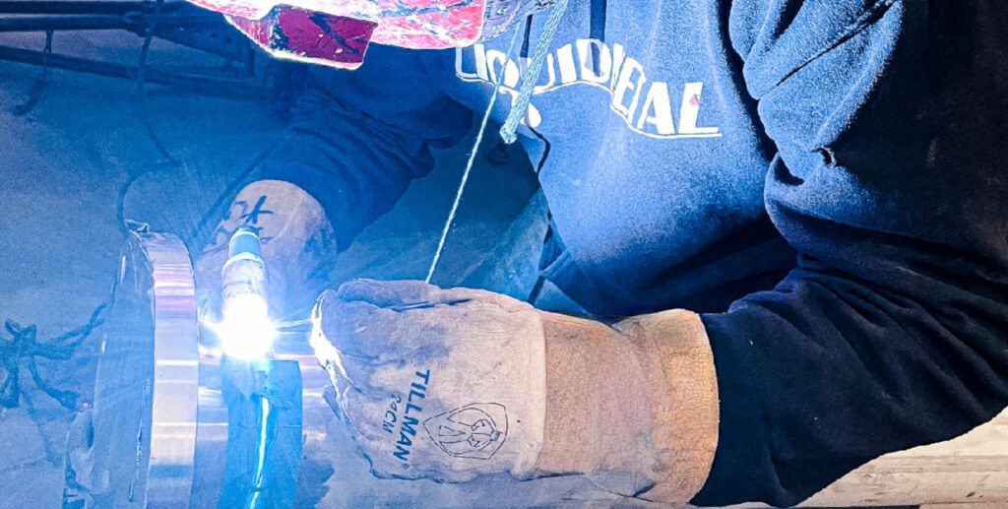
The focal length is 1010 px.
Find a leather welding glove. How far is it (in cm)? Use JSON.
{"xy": [517, 389], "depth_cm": 66.5}
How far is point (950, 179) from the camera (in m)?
0.636
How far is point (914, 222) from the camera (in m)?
0.644
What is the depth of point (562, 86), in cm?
97.4
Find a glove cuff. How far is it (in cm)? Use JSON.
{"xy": [678, 400], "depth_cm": 67.9}
